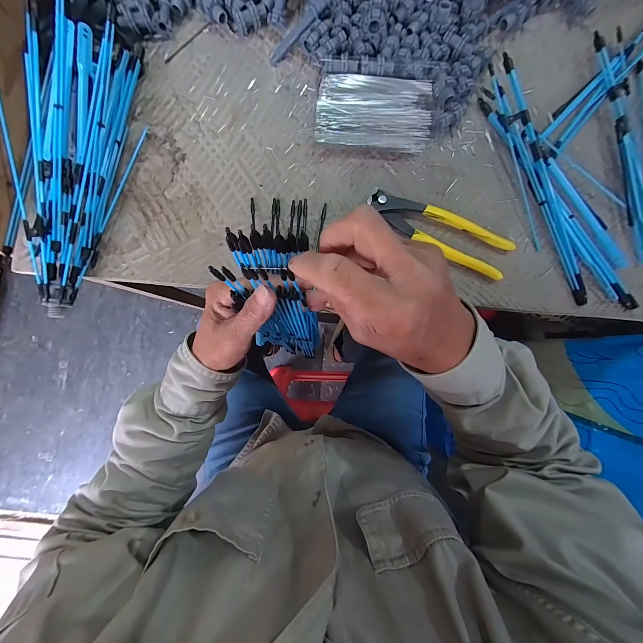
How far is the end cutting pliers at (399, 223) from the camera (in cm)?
31.2
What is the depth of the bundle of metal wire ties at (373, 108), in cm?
33.1
